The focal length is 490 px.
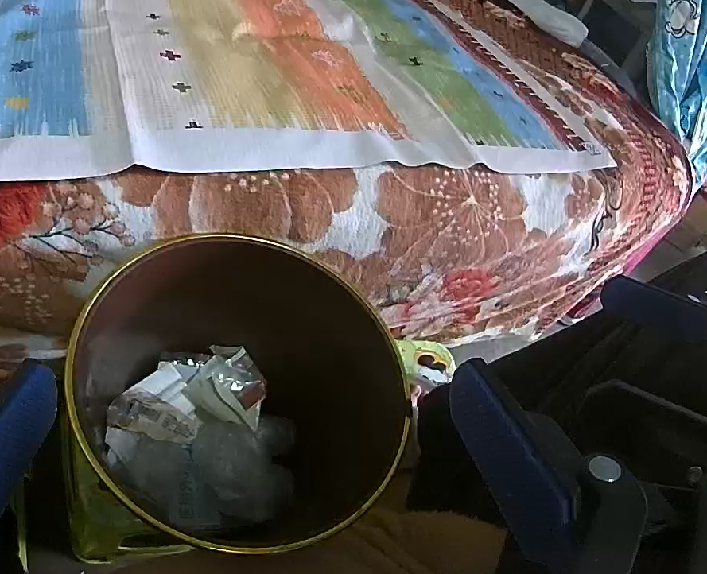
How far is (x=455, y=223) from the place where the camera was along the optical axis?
1.637 feet

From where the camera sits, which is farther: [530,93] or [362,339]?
[530,93]

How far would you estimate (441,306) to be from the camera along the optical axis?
0.652m

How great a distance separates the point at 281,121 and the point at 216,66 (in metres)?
0.098

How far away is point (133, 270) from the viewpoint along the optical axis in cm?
33.1

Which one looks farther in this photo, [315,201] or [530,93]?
[530,93]

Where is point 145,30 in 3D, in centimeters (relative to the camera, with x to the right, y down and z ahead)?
(-20.7, -26.5, 42.2)

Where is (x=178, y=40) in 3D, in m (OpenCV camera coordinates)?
(-0.172, -0.253, 0.431)

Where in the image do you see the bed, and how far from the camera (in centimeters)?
[166,215], 34.6 centimeters

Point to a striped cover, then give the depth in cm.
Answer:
(102, 48), 37.4 cm

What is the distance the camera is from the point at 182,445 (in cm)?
42.8

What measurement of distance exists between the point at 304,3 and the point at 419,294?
436mm

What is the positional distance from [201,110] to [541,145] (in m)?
0.456

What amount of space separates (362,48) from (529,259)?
35.5cm

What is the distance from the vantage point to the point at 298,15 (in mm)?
580

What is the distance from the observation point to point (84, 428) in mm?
261

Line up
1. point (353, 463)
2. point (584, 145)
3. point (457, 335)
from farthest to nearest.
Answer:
point (457, 335) > point (584, 145) > point (353, 463)

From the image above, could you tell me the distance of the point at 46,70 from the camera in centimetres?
33.2

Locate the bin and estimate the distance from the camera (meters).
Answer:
(238, 397), 0.436 meters

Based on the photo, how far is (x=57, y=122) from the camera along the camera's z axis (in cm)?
30.7
